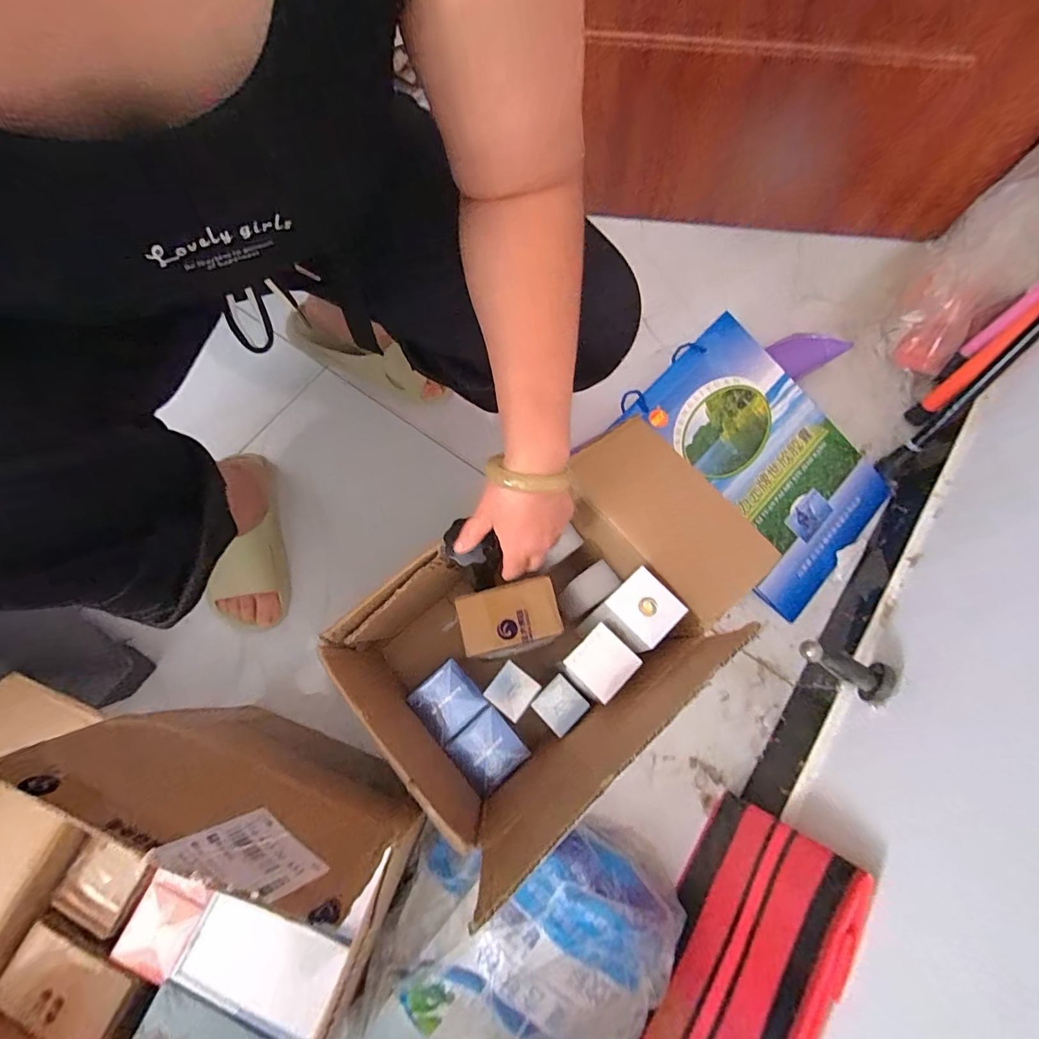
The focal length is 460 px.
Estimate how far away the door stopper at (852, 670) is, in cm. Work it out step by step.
Endpoints: (799, 651), (895, 683)
True size: about 10.1 cm
Size in pixels = sqrt((895 - 799)^2 + (683 - 651)^2) = 101 px
Distance = focal length * true size / size in pixels = 460 * 10.1 / 101 = 46.0 cm
